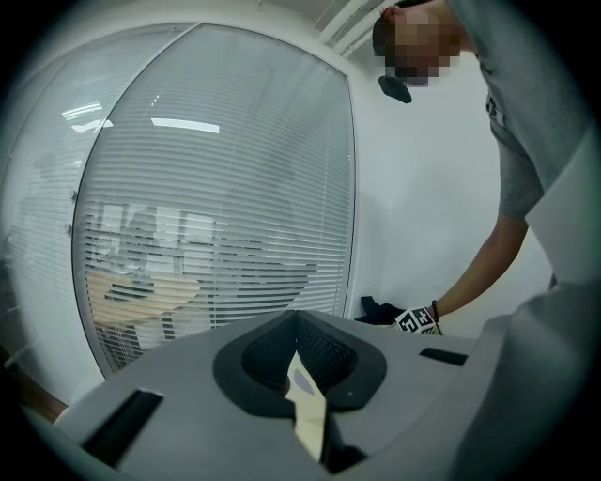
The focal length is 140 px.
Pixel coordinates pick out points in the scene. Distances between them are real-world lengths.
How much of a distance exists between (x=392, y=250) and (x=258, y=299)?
2.239 ft

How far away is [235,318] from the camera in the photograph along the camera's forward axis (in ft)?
1.386

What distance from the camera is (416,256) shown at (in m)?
0.588

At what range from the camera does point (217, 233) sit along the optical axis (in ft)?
1.311

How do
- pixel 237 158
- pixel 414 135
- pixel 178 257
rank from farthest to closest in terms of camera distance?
pixel 414 135 → pixel 237 158 → pixel 178 257

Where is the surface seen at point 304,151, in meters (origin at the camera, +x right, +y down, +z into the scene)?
(0.016, -0.387, 0.551)

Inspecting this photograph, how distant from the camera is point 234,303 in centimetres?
42.4

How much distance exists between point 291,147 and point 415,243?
0.727 m

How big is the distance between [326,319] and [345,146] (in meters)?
0.859

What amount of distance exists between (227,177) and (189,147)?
0.166 m

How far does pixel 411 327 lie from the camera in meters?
0.278

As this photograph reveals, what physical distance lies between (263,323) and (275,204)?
18.06 inches

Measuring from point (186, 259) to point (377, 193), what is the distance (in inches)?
35.34

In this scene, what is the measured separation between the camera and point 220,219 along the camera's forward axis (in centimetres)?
40.2

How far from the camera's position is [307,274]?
1.894ft

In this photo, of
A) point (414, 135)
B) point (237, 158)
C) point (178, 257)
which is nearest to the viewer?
point (178, 257)

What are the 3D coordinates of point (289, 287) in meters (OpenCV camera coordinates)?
(-0.044, 0.177, 0.534)

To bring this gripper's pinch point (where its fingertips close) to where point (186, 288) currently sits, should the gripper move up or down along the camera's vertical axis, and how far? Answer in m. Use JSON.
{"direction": "down", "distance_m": 0.091}

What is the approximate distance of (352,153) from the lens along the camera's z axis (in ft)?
2.337

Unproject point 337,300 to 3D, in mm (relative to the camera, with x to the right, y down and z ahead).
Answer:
(185, 299, 678)

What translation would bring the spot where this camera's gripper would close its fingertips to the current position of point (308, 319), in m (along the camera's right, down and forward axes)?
(-0.003, 0.000, -0.021)

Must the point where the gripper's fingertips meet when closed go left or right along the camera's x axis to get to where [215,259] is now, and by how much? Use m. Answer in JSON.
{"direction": "left", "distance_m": 0.272}

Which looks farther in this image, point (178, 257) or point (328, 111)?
point (328, 111)

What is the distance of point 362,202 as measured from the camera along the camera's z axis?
737mm

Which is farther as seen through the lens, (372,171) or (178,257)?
(372,171)

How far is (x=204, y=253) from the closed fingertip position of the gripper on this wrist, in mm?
404

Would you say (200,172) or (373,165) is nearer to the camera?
(200,172)
